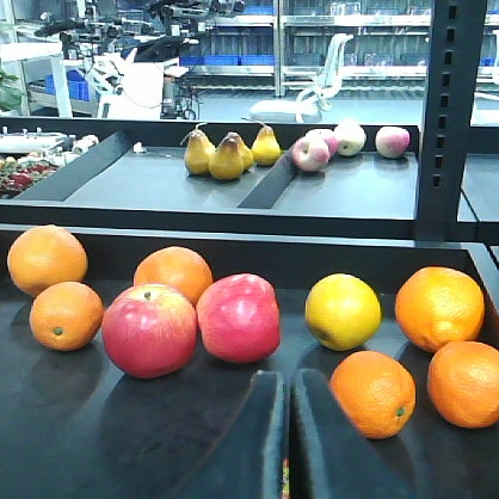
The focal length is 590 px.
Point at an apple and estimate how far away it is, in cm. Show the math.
Pixel: (149, 321)
Opposite edges: (102, 330), (196, 330)
Apparent span = 196 − 102 = 94 px
Actual span ≈ 9.1 cm
Depth = focal length × actual span / apparent span = 590 × 9.1 / 94 = 57.1 cm
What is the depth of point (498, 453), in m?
0.507
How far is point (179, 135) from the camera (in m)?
1.536
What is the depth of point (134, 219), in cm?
89.6
